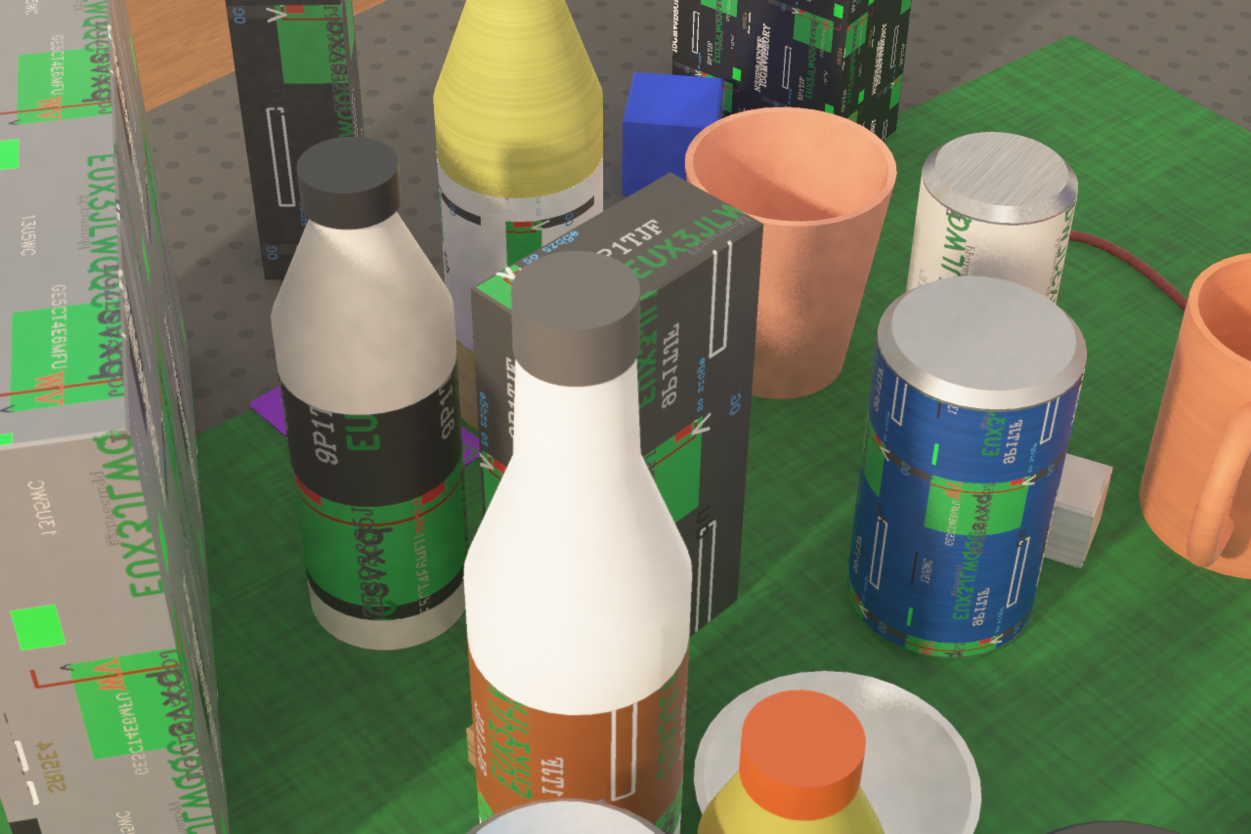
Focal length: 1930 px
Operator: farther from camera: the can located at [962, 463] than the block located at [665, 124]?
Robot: No
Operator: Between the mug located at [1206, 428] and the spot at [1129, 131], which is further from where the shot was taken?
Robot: As for the spot at [1129, 131] and the mug located at [1206, 428], the farther away is the spot at [1129, 131].
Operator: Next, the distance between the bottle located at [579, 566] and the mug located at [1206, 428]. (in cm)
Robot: Between the bottle located at [579, 566] and the mug located at [1206, 428], the distance is 29.1 cm.
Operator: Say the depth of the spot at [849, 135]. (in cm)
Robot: The spot at [849, 135] is at a depth of 75.3 cm.
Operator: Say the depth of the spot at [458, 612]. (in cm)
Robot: In camera coordinates, the spot at [458, 612] has a depth of 67.9 cm.
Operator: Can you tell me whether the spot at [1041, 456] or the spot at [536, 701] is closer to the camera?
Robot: Looking at the spot at [1041, 456] and the spot at [536, 701], what sits nearer the lens is the spot at [536, 701].
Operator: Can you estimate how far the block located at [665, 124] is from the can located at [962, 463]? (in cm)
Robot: The block located at [665, 124] lies at a distance from the can located at [962, 463] of about 29.6 cm.
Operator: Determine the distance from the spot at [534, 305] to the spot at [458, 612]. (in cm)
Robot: Measured in 3D, the distance from the spot at [534, 305] to the spot at [458, 612] is 25.9 cm.
